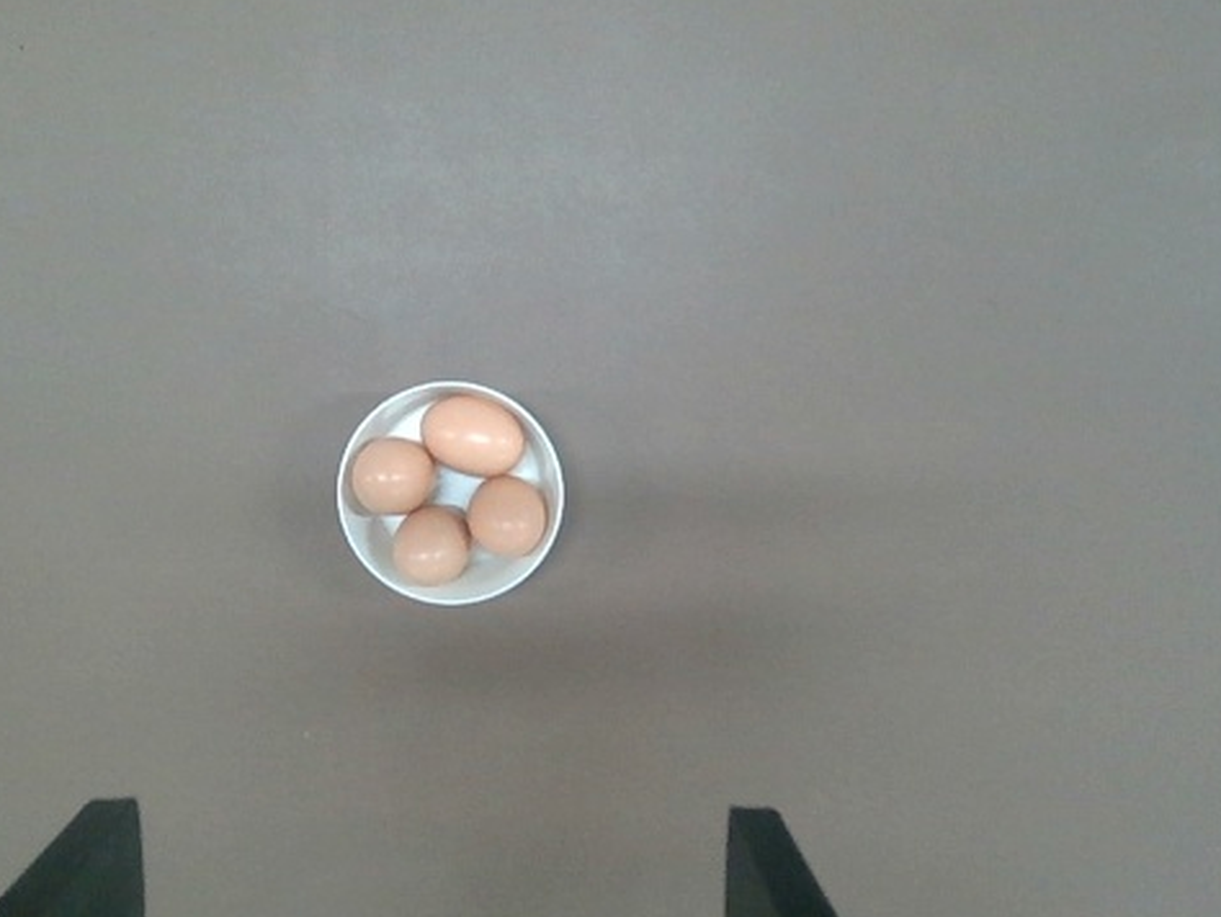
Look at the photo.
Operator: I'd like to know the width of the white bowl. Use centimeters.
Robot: Something like 12.0 centimetres.
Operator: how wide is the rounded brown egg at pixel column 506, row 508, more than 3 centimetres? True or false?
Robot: true
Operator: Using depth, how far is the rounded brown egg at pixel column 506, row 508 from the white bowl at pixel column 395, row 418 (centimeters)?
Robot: They're about 8.0 centimetres apart.
